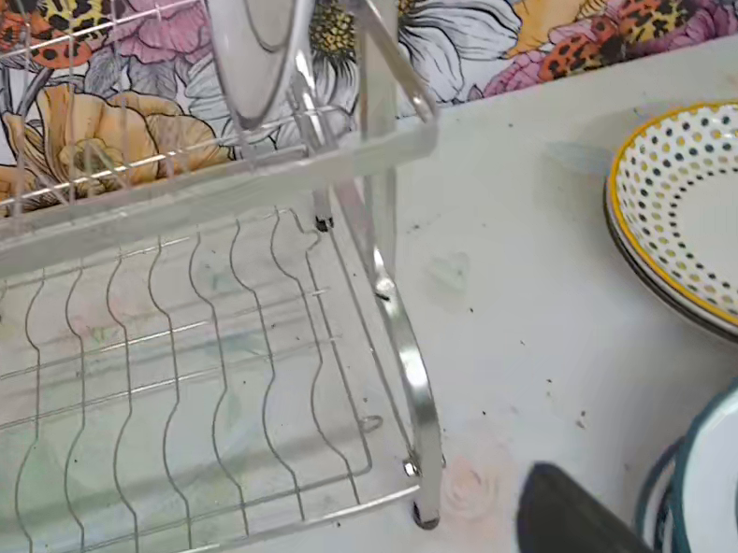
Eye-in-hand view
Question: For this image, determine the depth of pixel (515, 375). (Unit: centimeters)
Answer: ~50.5 centimeters

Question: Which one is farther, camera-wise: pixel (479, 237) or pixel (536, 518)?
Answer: Pixel (479, 237)

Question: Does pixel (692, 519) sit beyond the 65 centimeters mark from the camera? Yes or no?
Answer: No

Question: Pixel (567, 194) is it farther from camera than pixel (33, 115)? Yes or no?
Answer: Yes

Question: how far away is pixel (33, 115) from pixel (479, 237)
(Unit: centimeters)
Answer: ~40.2 centimeters

